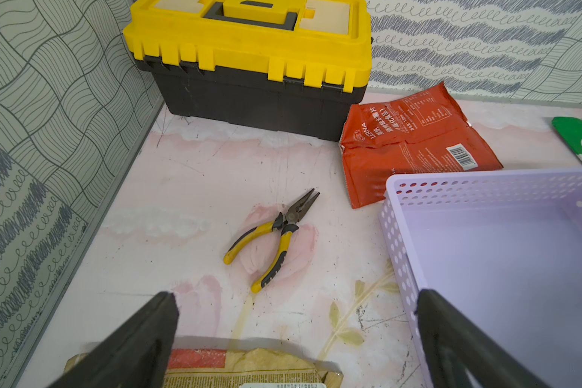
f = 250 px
Query: To put the orange-red cassava chips bag @ (412, 134) dead centre, is aiming the camera a bit more to the right the correct fix?
Result: Yes
Query: To bring the orange-red cassava chips bag @ (412, 134) to the middle of the view, should the image content be dragged right or left?
Result: Left
